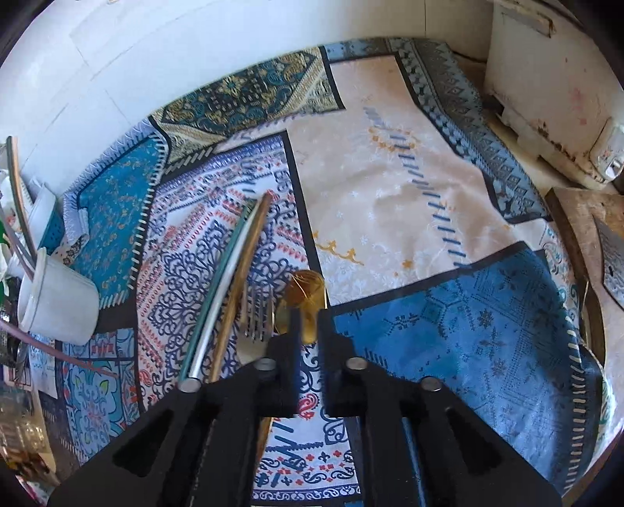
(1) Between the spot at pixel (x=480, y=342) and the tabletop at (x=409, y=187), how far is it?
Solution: About 130mm, straight-line.
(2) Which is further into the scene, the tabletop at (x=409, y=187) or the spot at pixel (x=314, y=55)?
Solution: The spot at pixel (x=314, y=55), I'd say.
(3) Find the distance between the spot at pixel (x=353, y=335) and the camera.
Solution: That's 141mm.
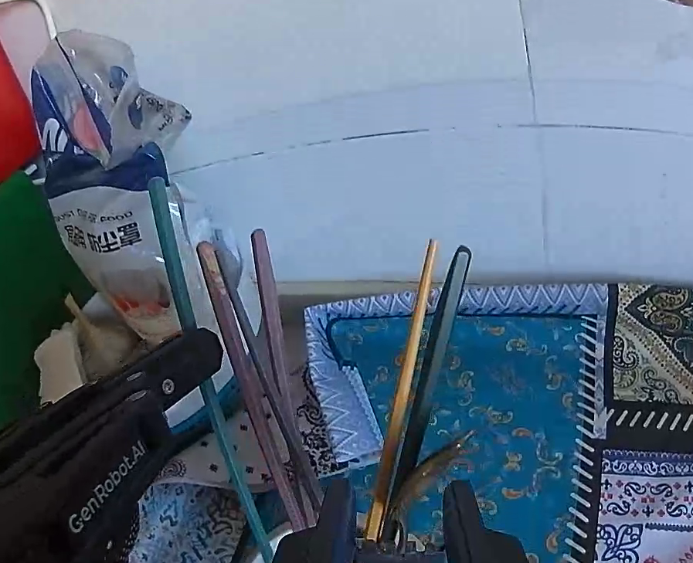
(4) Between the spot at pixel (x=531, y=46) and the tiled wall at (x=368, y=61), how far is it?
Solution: About 95mm, straight-line.
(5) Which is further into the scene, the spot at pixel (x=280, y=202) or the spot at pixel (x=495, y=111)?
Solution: The spot at pixel (x=280, y=202), I'd say.
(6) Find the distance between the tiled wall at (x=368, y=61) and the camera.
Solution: That's 268mm.
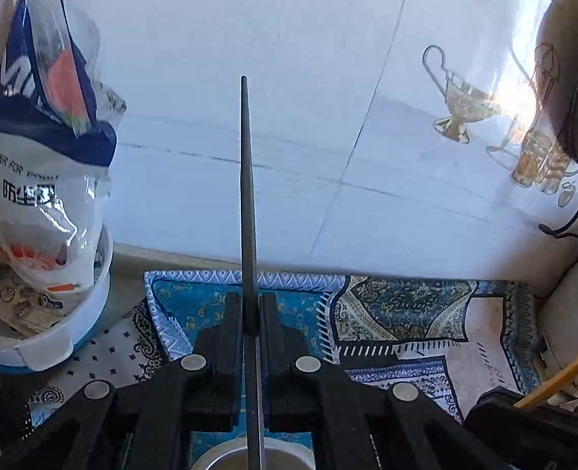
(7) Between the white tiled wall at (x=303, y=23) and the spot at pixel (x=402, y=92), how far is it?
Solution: About 104mm, straight-line.
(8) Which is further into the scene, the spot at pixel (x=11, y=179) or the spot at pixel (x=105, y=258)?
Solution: The spot at pixel (x=105, y=258), I'd say.
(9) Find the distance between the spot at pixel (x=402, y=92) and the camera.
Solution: That's 244mm.
